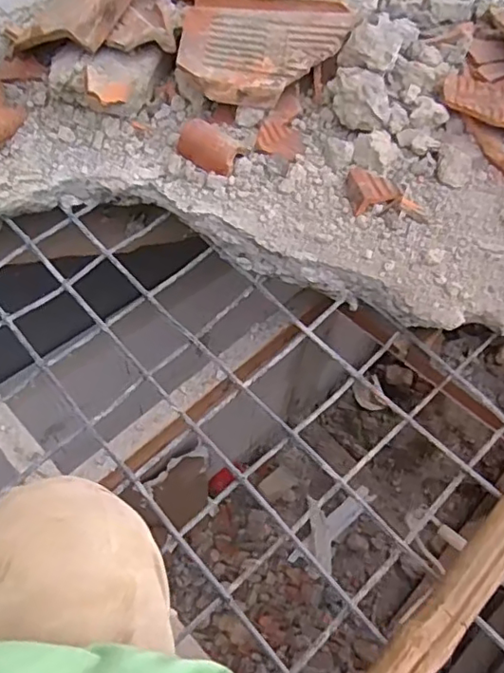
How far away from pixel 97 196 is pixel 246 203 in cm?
24.8

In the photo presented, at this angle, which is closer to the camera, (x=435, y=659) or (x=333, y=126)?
(x=435, y=659)

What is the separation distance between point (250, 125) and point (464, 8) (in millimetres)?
467

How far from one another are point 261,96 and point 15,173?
0.377 metres

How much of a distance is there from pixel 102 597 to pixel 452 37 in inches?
40.55

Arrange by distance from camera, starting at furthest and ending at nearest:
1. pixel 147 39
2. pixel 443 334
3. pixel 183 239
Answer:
pixel 183 239 > pixel 443 334 > pixel 147 39

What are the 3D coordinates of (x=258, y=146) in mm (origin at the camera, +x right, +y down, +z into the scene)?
(9, -279, 861)

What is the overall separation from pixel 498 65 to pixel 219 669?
3.277 ft

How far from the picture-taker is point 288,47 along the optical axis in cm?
85.6

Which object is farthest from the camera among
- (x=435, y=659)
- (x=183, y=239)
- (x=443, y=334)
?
(x=183, y=239)

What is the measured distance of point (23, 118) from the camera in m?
0.900

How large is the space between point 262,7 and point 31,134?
0.404 metres

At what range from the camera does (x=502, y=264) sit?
31.04 inches

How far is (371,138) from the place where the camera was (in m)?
0.850

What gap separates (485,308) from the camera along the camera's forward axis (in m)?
0.751

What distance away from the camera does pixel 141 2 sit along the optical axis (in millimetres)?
942

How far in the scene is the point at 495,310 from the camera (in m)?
0.751

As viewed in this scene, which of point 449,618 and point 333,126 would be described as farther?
point 333,126

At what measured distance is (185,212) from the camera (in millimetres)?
838

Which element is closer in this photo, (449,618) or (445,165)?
(449,618)

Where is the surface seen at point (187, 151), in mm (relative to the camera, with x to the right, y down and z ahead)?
(-94, -269, 846)

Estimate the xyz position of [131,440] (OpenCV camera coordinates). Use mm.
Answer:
(-183, 158, 882)

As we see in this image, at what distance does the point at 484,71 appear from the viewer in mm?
954
